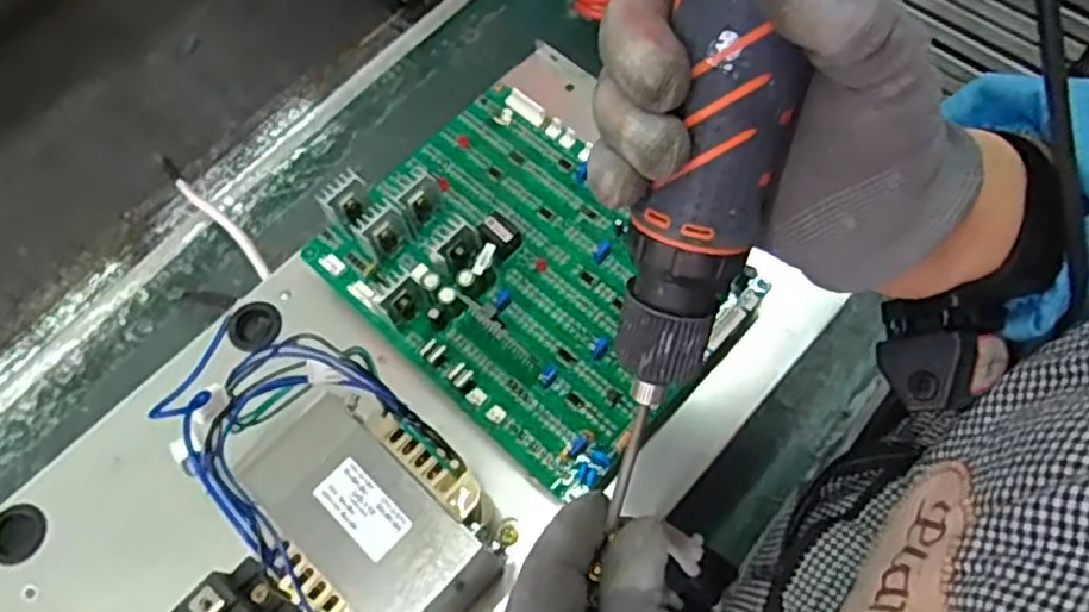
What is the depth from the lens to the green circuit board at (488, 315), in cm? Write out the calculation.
Opposite edges: (322, 190), (616, 466)
Real span across the line of sight ~ 21.4 cm
Apparent span = sqrt((616 - 322)**2 + (466 - 190)**2) = 403 px
Focal length ~ 780 px
Depth = focal length * real span / apparent span = 780 * 21.4 / 403 = 41.4 cm
